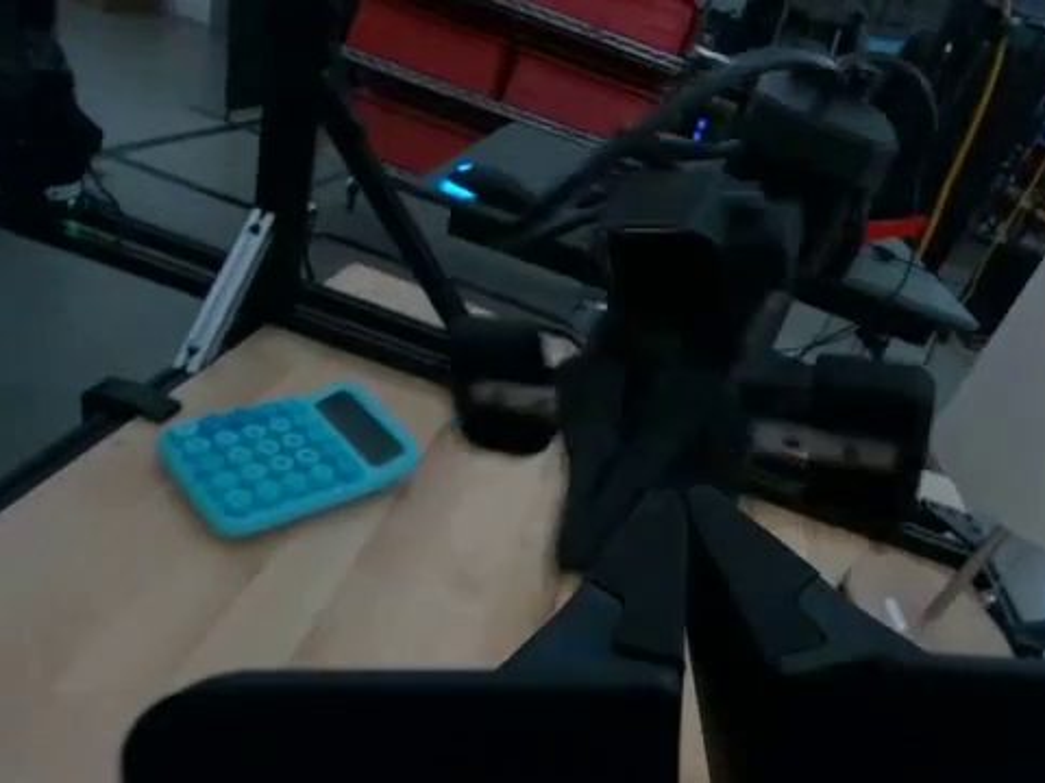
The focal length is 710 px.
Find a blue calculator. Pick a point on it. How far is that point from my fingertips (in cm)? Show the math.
Where the fingertips would meet: pixel (666, 517), depth ≈ 10.9 cm
Blue calculator: pixel (268, 464), depth ≈ 47.8 cm
Forward = object depth - fingertip depth = 47.8 - 10.9 = 36.9 cm
Right of the fingertips ≈ -23.4 cm
Down from the fingertips ≈ 2.8 cm
Straight-line distance = √(forward² + right² + down²) = √(36.9² + (-23.4)² + 2.8²) = 43.8 cm
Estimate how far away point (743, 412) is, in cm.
25.0
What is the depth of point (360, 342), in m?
0.664
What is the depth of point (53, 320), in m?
1.864
